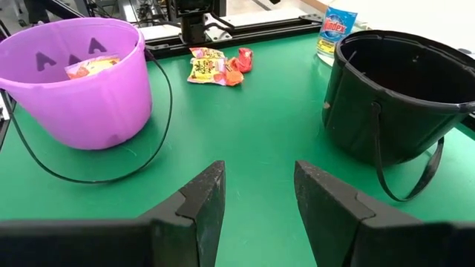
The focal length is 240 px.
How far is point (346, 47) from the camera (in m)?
0.350
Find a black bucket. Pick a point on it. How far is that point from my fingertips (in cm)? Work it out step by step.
Where the fingertips would meet: at (259, 173), depth ≈ 10.9 cm
Black bucket: at (399, 99), depth ≈ 24.5 cm
Ahead = object depth − fingertip depth = 24.5 − 10.9 = 13.6 cm
Right of the fingertips ≈ 15.7 cm
Down from the fingertips ≈ -5.2 cm
Total distance = √(ahead² + right² + down²) = √(13.6² + 15.7² + (-5.2)²) = 21.4 cm
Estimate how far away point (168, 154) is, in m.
0.355
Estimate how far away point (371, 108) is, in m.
0.273
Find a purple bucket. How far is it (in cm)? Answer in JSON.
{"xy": [91, 110], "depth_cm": 28.1}
